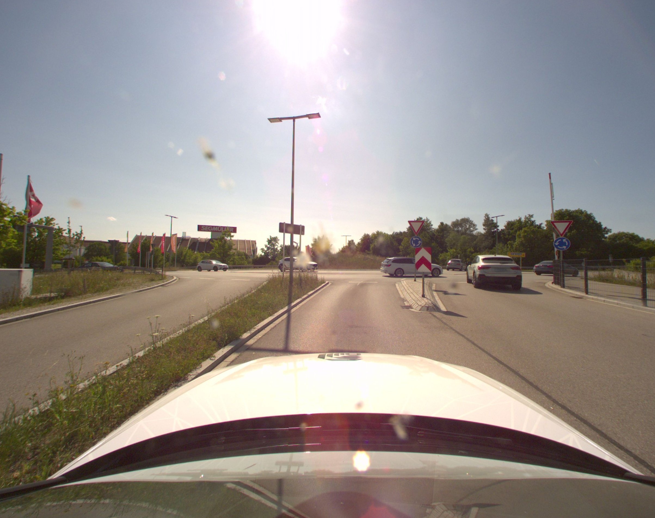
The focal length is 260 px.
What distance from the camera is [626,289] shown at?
11.5 meters

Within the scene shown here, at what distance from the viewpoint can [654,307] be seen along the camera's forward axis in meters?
6.57

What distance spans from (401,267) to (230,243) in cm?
5232

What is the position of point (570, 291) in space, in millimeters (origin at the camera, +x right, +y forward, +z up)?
(9733, 10284, -1262)

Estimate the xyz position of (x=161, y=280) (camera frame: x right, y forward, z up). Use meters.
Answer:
(-10.37, 16.86, -1.32)

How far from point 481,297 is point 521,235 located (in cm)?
5372

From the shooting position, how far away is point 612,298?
8.14 meters

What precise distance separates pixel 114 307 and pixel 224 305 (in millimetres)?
3187

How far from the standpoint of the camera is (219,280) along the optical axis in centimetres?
1627

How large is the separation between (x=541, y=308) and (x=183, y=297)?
11443 millimetres

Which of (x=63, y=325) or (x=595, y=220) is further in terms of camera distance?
(x=595, y=220)

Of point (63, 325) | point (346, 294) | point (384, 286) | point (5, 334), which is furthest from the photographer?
point (384, 286)

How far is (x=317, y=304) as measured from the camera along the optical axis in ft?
26.6

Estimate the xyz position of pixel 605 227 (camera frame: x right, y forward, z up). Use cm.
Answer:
(5917, 5417, 655)

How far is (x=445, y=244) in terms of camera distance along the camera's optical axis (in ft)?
236

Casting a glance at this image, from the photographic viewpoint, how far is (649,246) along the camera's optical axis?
46898 millimetres

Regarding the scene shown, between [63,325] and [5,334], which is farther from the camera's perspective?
[63,325]

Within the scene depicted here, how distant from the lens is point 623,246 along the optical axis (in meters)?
49.0

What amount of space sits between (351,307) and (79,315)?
713cm

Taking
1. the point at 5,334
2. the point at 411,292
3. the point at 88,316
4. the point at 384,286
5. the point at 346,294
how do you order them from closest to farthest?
the point at 5,334 → the point at 88,316 → the point at 411,292 → the point at 346,294 → the point at 384,286

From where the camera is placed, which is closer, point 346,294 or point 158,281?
point 346,294

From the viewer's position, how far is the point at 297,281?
11590 millimetres

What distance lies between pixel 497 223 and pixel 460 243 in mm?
20987
